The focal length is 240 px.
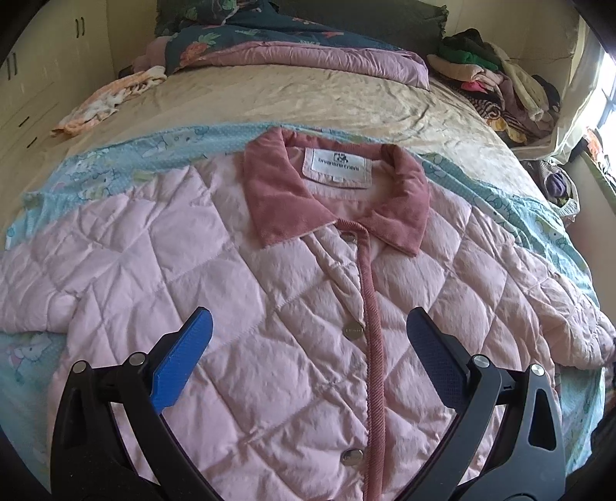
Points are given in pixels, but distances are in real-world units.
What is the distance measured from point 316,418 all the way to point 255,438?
4.4 centimetres

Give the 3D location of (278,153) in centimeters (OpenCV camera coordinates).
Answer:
(-3.4, -10.5, 25.5)

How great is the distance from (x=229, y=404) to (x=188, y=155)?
0.326 metres

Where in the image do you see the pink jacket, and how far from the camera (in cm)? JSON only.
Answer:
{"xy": [216, 293], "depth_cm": 17.9}

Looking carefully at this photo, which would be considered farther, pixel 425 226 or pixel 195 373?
pixel 425 226

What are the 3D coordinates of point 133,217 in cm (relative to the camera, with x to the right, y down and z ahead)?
(-18.8, -3.1, 20.3)

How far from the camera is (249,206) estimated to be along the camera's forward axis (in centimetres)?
22.9

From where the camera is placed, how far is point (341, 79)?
65.8 cm

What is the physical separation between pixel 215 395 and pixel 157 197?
0.211 meters

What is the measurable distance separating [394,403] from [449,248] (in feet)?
0.559

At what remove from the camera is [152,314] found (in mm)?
155

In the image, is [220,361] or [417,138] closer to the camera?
[220,361]

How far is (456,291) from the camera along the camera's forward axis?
196 millimetres

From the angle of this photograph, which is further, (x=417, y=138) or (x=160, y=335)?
(x=417, y=138)

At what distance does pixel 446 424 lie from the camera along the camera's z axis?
0.120m

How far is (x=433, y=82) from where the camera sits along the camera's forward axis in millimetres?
893

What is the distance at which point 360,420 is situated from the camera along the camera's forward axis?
0.128 metres

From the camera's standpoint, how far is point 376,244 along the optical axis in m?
0.224
